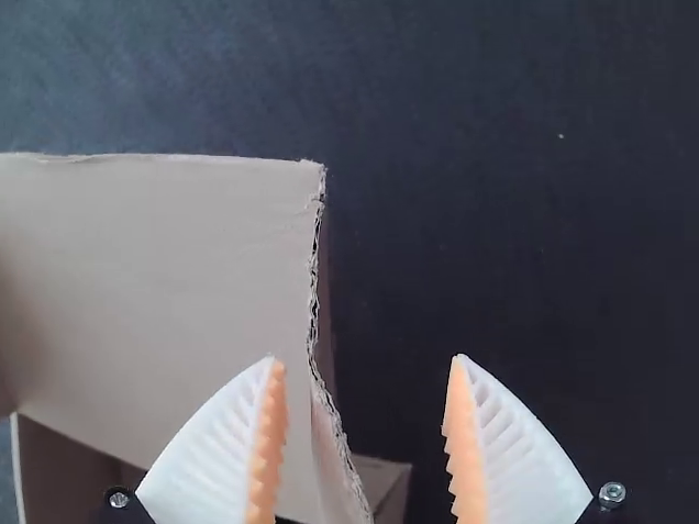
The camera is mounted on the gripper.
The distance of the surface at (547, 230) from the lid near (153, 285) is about 0.176 m.
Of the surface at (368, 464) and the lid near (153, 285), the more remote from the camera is the surface at (368, 464).
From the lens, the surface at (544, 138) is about 0.264 m away.
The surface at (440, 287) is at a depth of 0.275 m.
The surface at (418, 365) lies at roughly 0.275 m from the camera.
